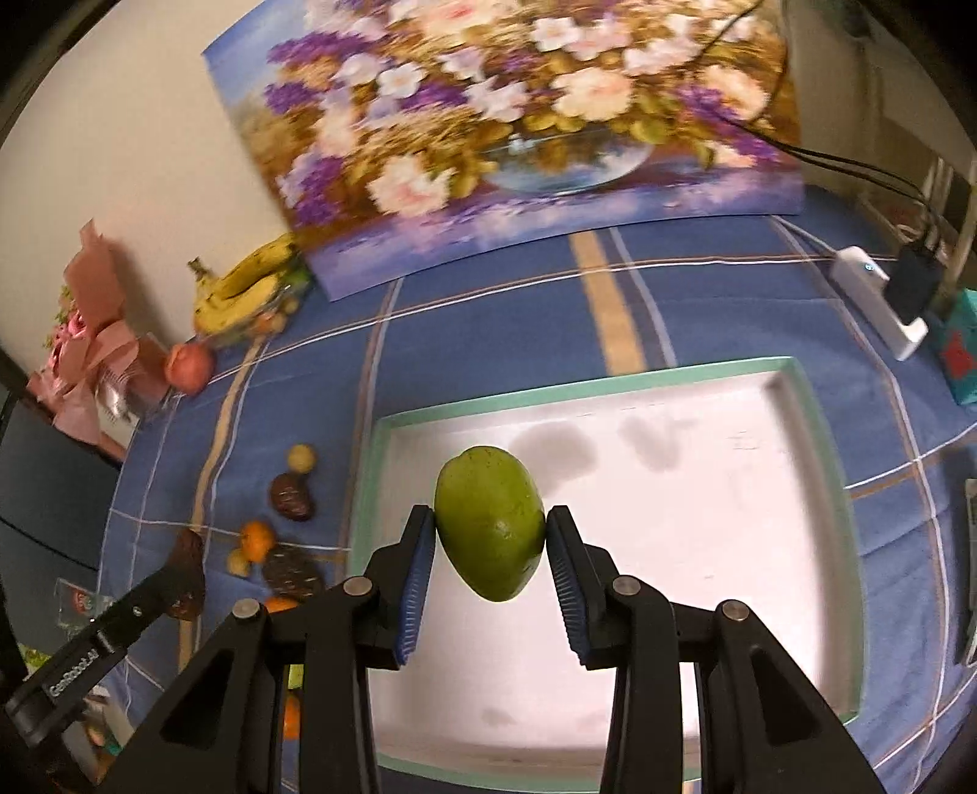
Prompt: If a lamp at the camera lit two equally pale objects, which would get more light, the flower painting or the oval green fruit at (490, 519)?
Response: The oval green fruit.

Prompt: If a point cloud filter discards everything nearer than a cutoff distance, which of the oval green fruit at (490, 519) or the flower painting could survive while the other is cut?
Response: The flower painting.

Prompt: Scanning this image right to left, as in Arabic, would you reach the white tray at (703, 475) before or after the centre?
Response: Before.

